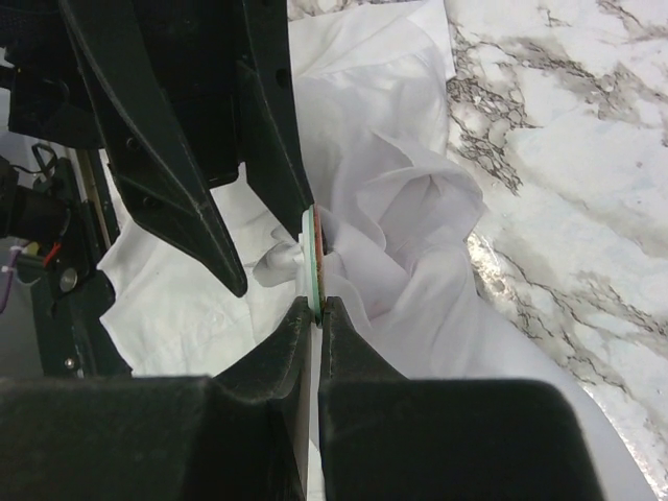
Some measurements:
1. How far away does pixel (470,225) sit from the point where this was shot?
29.3 cm
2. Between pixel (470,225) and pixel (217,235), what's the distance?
19.6 cm
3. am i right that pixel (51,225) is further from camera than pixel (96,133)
yes
